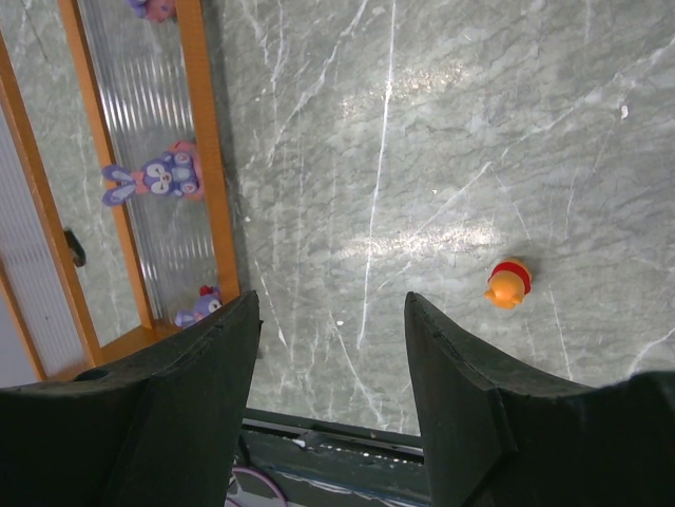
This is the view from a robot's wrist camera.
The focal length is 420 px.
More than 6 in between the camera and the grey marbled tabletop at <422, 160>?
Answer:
yes
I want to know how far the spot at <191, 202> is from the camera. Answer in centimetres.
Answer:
about 46.2 cm
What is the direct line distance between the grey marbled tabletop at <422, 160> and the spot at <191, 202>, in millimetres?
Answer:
about 272 mm
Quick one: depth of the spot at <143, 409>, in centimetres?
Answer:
about 6.5 cm
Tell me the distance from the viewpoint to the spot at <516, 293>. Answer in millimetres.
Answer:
about 279 mm
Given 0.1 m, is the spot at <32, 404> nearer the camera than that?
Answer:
yes
